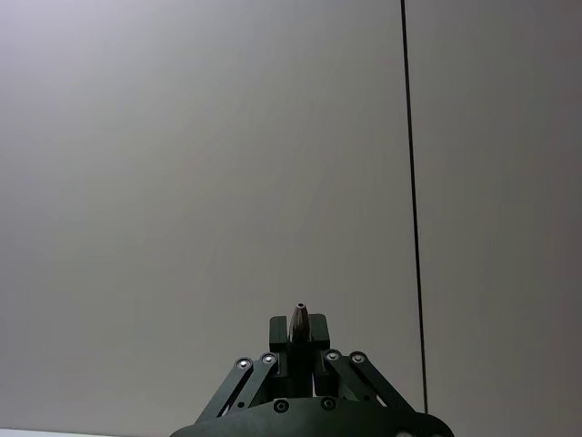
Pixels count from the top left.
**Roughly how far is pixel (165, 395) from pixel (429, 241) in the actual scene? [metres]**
About 0.475 meters.

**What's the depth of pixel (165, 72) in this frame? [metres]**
About 0.478 meters.

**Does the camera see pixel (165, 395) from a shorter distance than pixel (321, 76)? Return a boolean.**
False

